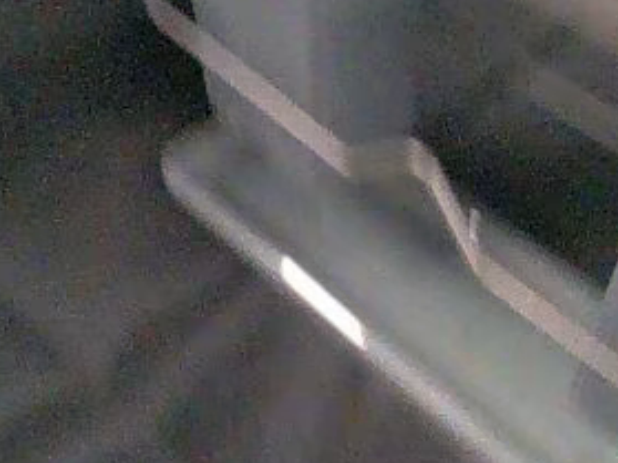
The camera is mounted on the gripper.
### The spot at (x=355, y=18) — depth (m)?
0.222 metres.

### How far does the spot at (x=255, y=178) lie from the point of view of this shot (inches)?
12.0 inches.

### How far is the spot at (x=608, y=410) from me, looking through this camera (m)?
0.205 metres.

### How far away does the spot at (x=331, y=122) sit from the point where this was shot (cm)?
24.2 centimetres.

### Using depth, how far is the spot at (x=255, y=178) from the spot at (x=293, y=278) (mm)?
44 millimetres.

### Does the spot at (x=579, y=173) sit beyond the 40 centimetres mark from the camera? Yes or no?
No.

